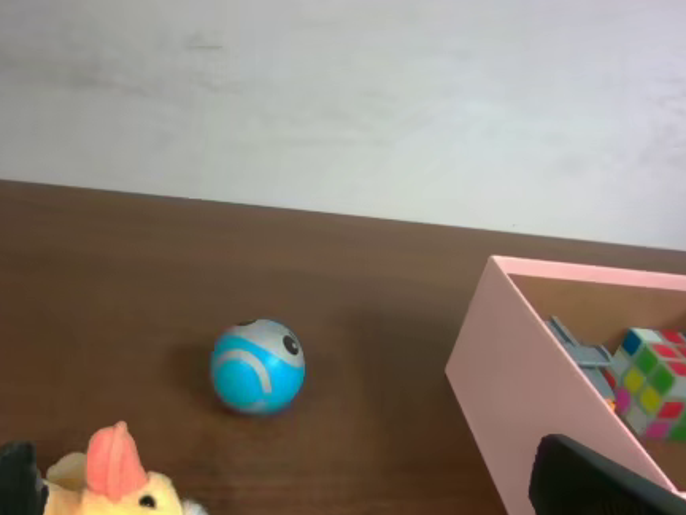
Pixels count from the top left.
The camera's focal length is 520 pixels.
If I put my fingers on the left side of the multicoloured cube @ (683,391), from the camera's view, are they between the multicoloured cube @ (683,391) and the blue-striped ball?
Answer:
Yes
Which side of the multicoloured cube @ (683,391), right or left from the camera's view, can a gripper come in from sideways with no risk of bumping the blue-striped ball?
Answer:
Right
